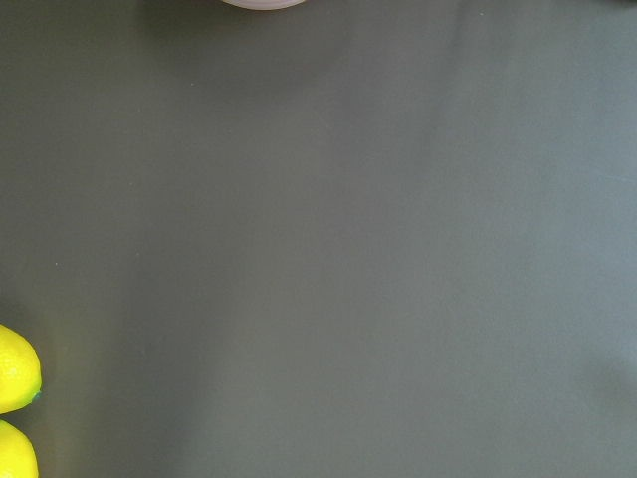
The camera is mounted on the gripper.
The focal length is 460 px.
What is the distance between the surface at (427, 387) and the surface at (518, 86), measured point to point?
Answer: Approx. 292mm.
the camera and the surface at (309, 462) more than 500mm apart? True or false?
Answer: False.
Please report the distance between the lens and the surface at (486, 352).
Answer: Approx. 407mm.
Quick one: depth of the surface at (239, 333)?
Answer: Approx. 401mm.
Depth to the surface at (427, 387), please.
Answer: Approx. 402mm.
I want the depth gap: how far behind the surface at (2, 349) is the surface at (518, 86)?
Answer: Approx. 85mm.
Does the surface at (537, 307) sit beyond the 1000mm mark from the camera? True or false?
Answer: False.
